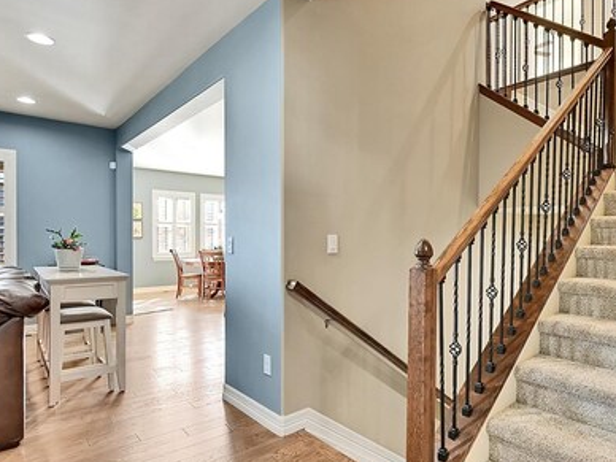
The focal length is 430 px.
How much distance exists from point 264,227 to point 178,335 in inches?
123

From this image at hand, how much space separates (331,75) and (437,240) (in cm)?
162

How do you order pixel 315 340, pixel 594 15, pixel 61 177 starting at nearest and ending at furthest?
pixel 315 340 → pixel 594 15 → pixel 61 177

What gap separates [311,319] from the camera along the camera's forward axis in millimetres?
2734

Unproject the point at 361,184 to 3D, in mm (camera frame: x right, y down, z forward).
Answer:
(390, -320, 2953)

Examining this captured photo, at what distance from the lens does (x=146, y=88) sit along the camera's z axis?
439cm

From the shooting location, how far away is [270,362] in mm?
2702

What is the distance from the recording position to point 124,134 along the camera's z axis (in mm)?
5760

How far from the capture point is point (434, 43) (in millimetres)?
3543

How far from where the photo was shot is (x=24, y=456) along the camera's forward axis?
2.50 metres

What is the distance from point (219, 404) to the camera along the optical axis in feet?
10.2

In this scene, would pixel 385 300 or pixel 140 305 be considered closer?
pixel 385 300

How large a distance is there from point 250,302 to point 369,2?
2261 mm

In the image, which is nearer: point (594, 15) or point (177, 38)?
point (177, 38)

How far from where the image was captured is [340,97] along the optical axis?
2853 millimetres

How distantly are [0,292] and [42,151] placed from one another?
367cm

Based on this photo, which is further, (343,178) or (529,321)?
(343,178)

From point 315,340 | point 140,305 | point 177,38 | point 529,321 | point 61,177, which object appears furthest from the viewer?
point 140,305

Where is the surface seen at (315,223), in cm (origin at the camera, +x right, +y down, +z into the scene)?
(6, -5, 272)

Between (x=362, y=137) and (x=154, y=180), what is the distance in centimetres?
776

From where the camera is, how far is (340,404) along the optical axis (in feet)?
9.10

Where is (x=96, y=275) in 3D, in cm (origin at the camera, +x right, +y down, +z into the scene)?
(-155, 34, 341)

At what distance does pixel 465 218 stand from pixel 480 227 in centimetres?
225
